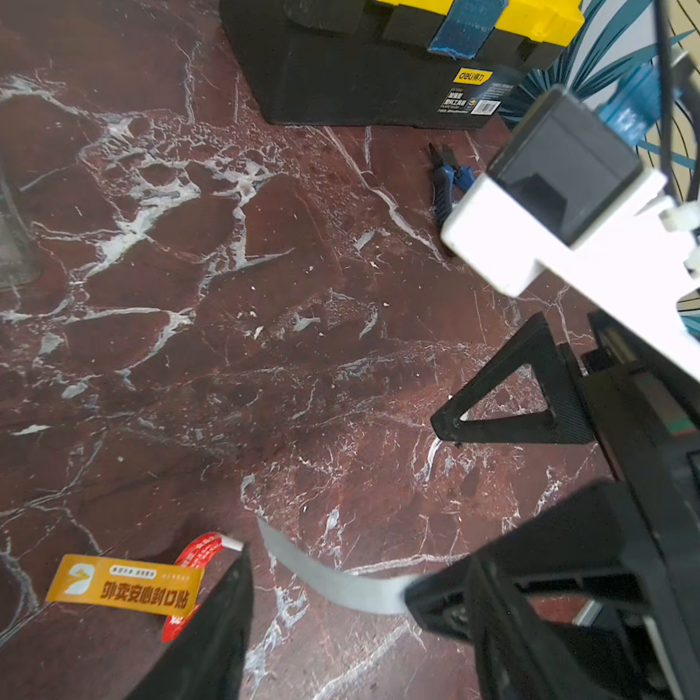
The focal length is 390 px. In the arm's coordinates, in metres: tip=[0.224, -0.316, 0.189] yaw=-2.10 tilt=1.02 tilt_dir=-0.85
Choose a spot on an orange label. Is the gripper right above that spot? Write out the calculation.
Orange label: pixel (147, 587)
Going straight down, the gripper lands at: (227, 565)
Error right in the image ≈ -0.042 m
Error up in the image ≈ -0.009 m
Image right, in the arm's axes = (cos(yaw), sin(yaw)) = (cos(-2.10), sin(-2.10)) = (-0.505, -0.863)
Image up, in the arm's axes = (-sin(yaw), cos(yaw)) = (0.863, -0.505)
Move = error right × image right + error up × image up = -0.042 × (-0.505, -0.863) + (-0.009) × (0.863, -0.505) = (0.013, 0.041) m
New position = tip + move = (0.224, -0.316) + (0.013, 0.041) = (0.237, -0.275) m
Distance to move = √(0.013² + 0.041²) = 0.043 m
Lined up (within 0.02 m)? 0.043 ≥ 0.02, so no
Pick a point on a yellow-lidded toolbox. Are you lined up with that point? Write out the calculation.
Yellow-lidded toolbox: pixel (341, 62)
Going straight down, the gripper lands at: (227, 565)
Error right in the image ≈ 0.025 m
Error up in the image ≈ 0.371 m
Image right, in the arm's axes = (cos(yaw), sin(yaw)) = (cos(-2.10), sin(-2.10)) = (-0.505, -0.863)
Image up, in the arm's axes = (-sin(yaw), cos(yaw)) = (0.863, -0.505)
Move = error right × image right + error up × image up = 0.025 × (-0.505, -0.863) + 0.371 × (0.863, -0.505) = (0.308, -0.209) m
New position = tip + move = (0.224, -0.316) + (0.308, -0.209) = (0.532, -0.525) m
Distance to move = √(0.308² + (-0.209)²) = 0.372 m
Lined up (within 0.02 m)? 0.372 ≥ 0.02, so no
